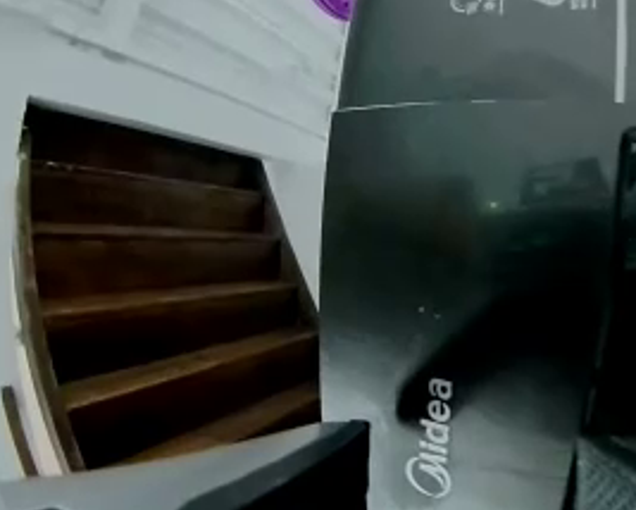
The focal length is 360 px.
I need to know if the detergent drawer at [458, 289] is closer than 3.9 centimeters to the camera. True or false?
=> false
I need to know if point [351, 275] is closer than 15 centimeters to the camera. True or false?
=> true
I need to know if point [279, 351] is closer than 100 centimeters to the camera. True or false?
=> false
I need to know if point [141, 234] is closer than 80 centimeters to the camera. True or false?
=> false
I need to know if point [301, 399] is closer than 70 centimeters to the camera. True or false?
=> false
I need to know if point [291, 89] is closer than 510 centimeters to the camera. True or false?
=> true
